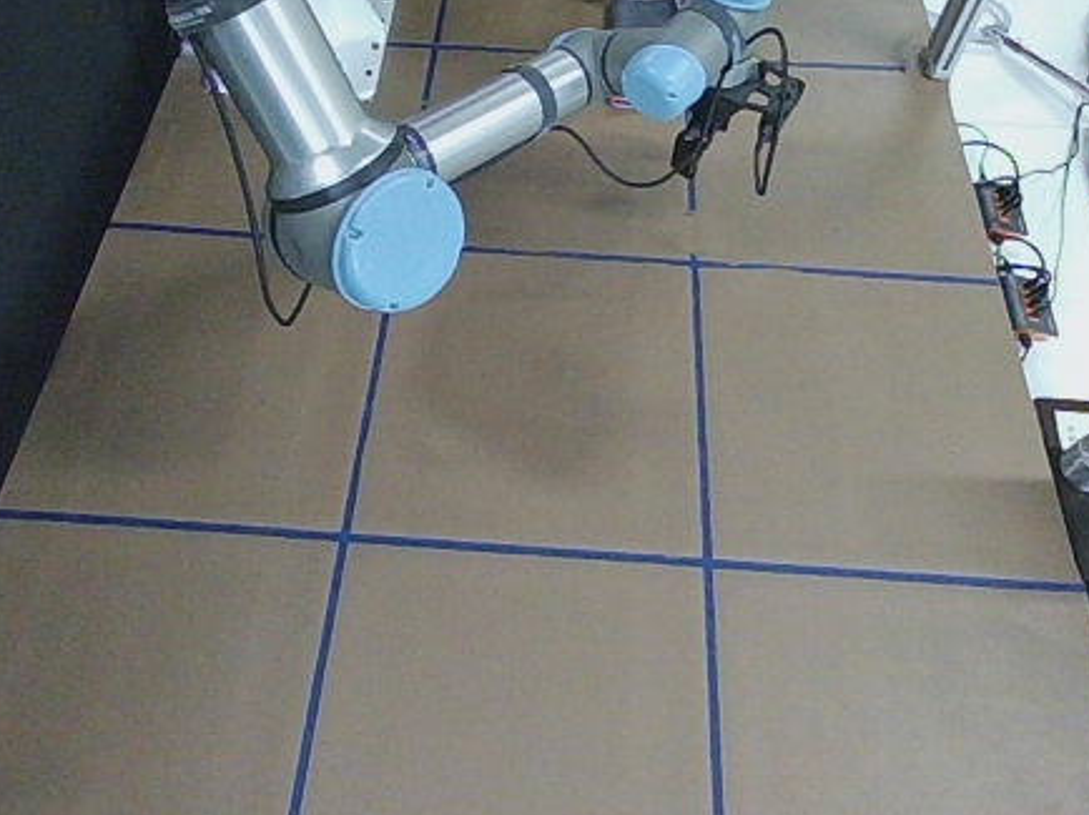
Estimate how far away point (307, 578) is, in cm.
99.9
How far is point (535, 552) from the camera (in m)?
1.011
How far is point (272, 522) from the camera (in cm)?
103.2
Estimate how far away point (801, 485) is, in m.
1.056
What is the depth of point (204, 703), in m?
0.925
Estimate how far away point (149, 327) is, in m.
1.180
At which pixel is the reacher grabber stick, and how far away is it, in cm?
(994, 23), 165.5 cm
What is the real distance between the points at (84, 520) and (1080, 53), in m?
1.715
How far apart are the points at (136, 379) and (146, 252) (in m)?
0.194
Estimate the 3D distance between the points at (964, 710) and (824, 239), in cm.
59.2
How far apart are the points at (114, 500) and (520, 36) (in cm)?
90.9
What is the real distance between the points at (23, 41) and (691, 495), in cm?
99.1
